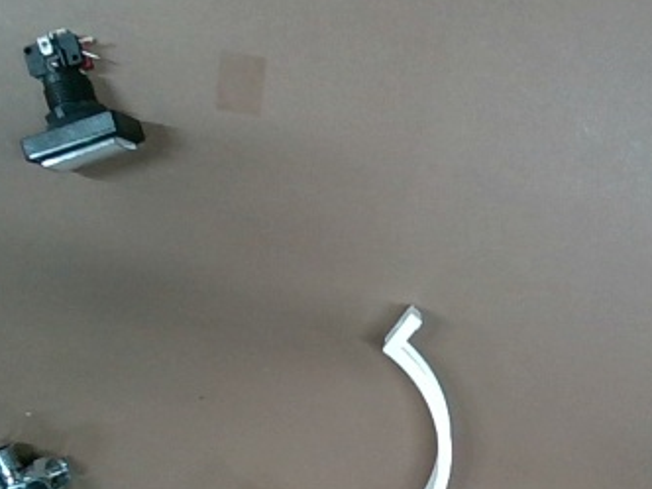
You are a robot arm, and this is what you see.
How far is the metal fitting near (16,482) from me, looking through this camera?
approximately 44.2 cm
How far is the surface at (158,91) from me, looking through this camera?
approximately 41.8 cm
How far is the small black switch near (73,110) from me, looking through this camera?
approximately 40.3 cm
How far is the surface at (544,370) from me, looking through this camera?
approximately 41.6 cm
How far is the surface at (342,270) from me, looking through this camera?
approximately 42.1 cm
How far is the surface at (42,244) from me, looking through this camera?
approximately 43.8 cm
